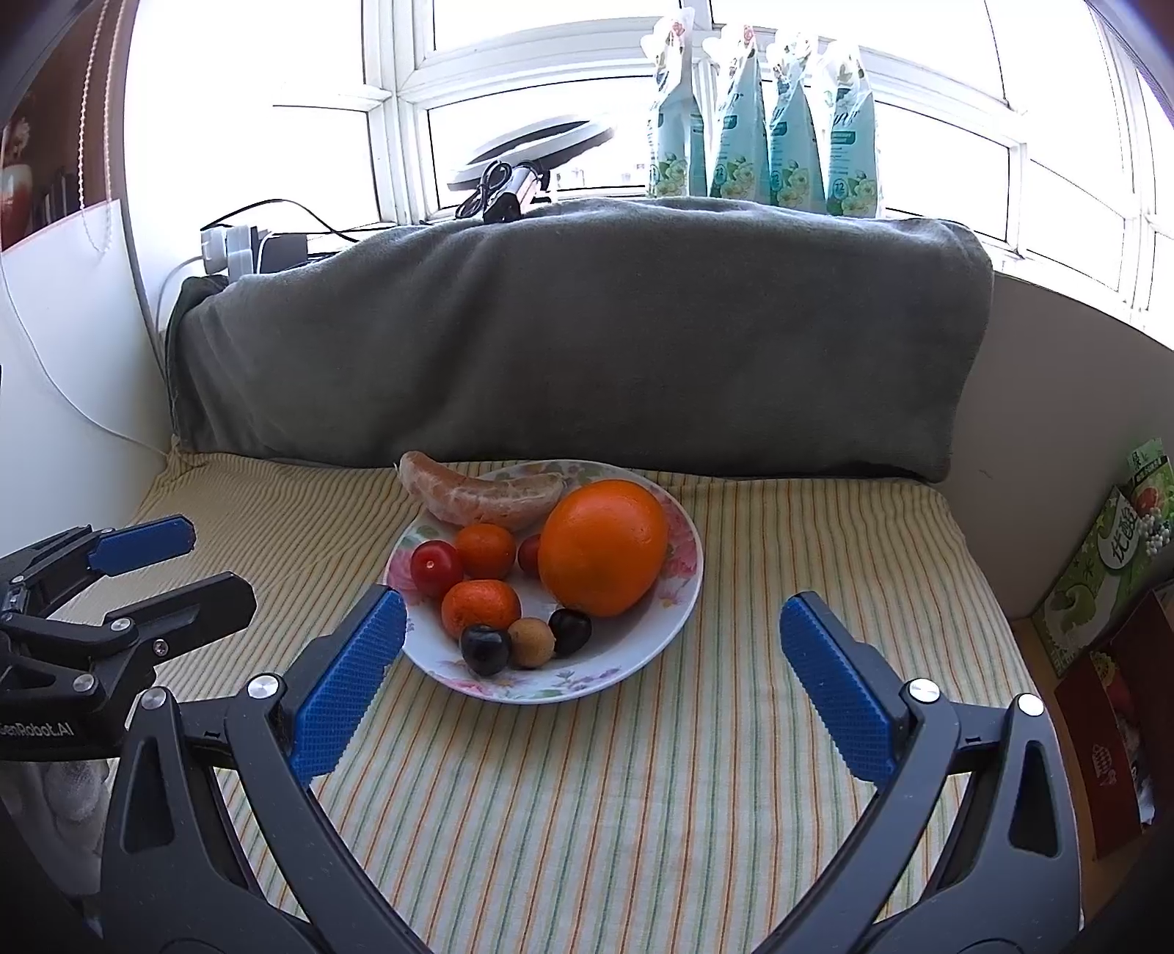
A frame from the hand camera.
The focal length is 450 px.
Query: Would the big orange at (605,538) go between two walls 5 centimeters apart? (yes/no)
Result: no
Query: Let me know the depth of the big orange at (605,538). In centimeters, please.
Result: About 21.2 centimeters.
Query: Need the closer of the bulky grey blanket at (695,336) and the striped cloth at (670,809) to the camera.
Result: I'd say the striped cloth.
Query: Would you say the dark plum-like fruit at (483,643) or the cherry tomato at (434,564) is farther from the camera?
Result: The more distant is the cherry tomato.
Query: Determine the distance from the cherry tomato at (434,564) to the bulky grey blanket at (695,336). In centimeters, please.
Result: Straight line: 20.8 centimeters.
